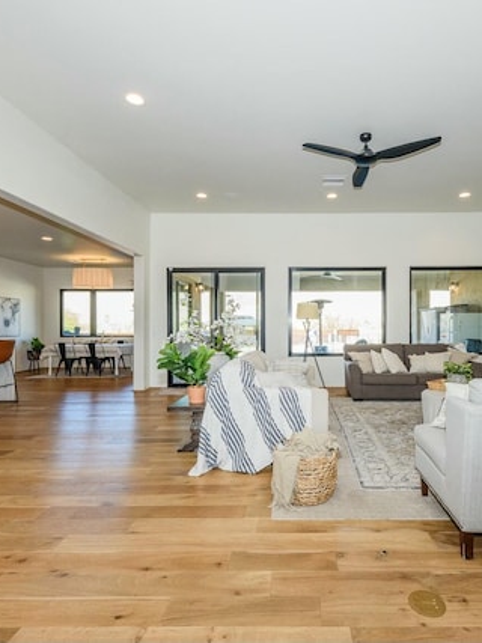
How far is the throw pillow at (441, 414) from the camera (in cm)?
278.3
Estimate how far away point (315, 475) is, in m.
2.633
